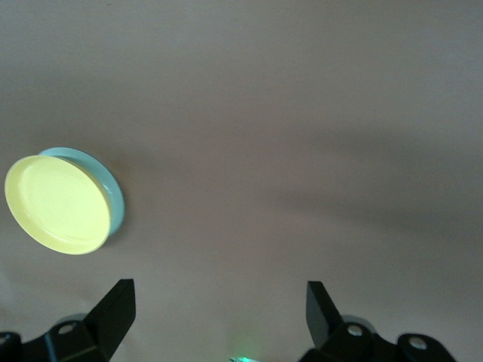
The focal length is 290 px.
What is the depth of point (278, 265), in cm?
51.3
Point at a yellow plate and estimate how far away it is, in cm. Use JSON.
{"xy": [56, 204], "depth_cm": 51.5}
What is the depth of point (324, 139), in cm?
41.9
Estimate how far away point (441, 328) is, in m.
0.52
